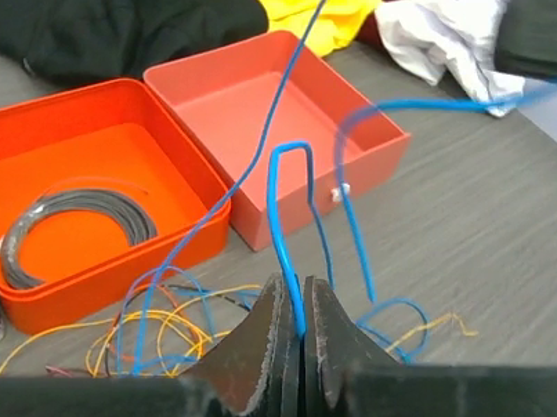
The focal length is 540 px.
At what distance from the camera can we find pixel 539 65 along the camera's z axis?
103mm

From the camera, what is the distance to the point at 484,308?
485mm

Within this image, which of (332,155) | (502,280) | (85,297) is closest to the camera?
(85,297)

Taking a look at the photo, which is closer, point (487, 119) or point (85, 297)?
point (85, 297)

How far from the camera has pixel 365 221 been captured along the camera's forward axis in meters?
0.53

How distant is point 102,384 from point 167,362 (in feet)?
1.29

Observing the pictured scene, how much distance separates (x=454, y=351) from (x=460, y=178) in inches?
8.52

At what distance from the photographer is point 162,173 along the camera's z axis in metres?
0.53

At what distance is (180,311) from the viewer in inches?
17.11

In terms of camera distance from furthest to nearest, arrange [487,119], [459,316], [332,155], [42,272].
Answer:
1. [487,119]
2. [332,155]
3. [459,316]
4. [42,272]

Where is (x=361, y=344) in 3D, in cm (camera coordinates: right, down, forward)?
(1.5, 2.4, 9.4)

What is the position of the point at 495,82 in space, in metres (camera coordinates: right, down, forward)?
(0.266, -0.155, 0.652)

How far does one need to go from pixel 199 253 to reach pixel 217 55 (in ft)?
0.74

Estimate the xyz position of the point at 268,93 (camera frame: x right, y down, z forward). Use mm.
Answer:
(-10, -131, 625)

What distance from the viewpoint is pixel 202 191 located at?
498 mm

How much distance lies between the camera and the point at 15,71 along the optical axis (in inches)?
23.18

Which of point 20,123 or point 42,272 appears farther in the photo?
point 20,123

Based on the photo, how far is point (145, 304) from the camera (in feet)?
1.41

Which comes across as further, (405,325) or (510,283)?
(510,283)

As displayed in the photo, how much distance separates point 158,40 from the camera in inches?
22.03

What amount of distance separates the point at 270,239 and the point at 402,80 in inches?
12.98

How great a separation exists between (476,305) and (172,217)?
0.946 feet

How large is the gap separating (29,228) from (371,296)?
29.4cm
